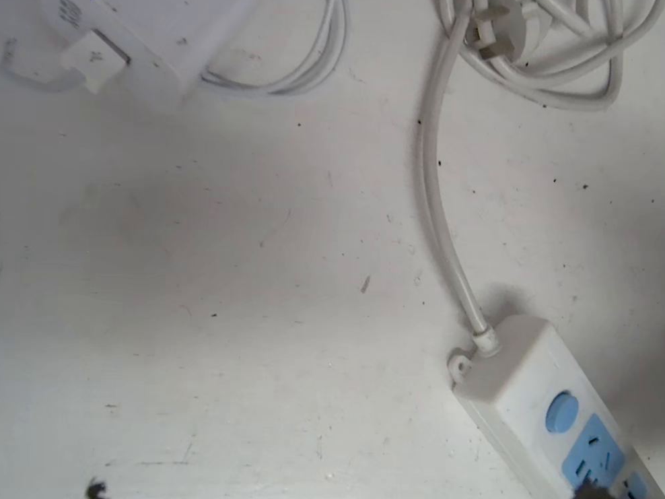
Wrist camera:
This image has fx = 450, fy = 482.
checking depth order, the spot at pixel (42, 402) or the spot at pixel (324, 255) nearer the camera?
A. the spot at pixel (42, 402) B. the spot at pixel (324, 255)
A. the spot at pixel (42, 402)
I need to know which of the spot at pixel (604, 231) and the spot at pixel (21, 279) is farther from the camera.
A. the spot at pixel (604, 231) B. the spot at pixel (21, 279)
A. the spot at pixel (604, 231)
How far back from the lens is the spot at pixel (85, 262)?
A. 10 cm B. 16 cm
B. 16 cm
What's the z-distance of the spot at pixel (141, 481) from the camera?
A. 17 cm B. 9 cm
A. 17 cm
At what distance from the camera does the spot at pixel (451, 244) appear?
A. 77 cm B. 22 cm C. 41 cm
B. 22 cm
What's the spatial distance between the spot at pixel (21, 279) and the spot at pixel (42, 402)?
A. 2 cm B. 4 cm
B. 4 cm
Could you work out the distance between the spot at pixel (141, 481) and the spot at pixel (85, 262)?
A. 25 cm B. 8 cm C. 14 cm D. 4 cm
B. 8 cm
